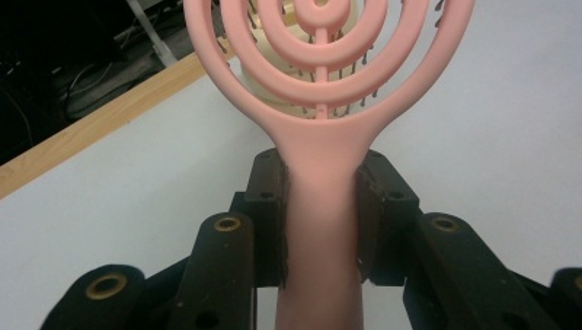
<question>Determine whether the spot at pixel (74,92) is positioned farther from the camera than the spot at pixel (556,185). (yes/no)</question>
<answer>yes</answer>
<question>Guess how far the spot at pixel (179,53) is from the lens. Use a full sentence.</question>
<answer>Along the camera's viewing axis, the spot at pixel (179,53) is 161.8 cm out.</answer>
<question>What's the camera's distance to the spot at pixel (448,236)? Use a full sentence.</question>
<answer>The spot at pixel (448,236) appears at a camera distance of 6.7 cm.</answer>
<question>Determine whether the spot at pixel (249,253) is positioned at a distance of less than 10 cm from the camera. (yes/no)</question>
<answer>yes</answer>
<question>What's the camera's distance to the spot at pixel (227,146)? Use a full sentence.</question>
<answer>Looking through the camera, the spot at pixel (227,146) is about 30.0 cm away.</answer>
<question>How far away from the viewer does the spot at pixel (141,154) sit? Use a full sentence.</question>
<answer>The camera sees the spot at pixel (141,154) at a depth of 32.0 cm.</answer>
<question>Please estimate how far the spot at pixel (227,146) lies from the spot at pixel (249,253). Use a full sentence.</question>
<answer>The real-world distance between the spot at pixel (227,146) and the spot at pixel (249,253) is approximately 24.5 cm.</answer>
